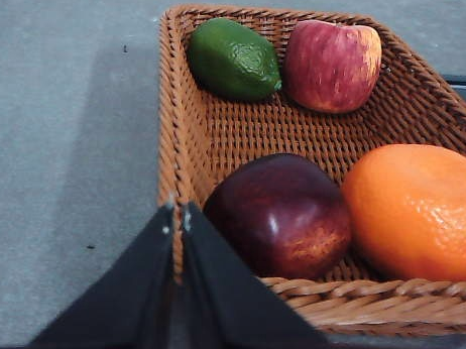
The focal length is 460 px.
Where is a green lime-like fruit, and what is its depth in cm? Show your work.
Position in the image: (233, 57)
Endpoints: (189, 39), (282, 86)
Span in the image = sqrt((282 - 189)^2 + (86 - 39)^2) = 104 px
True span: about 8.3 cm
Depth = focal length * true span / span in the image = 460 * 8.3 / 104 = 36.7 cm
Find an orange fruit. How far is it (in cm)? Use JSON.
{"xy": [423, 212], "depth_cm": 20.6}
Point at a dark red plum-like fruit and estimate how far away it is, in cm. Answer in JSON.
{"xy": [281, 214], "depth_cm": 19.7}
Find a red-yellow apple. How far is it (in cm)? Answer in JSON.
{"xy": [332, 65], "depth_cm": 33.0}
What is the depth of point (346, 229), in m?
0.207
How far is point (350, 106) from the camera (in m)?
0.343
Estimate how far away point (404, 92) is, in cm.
34.0
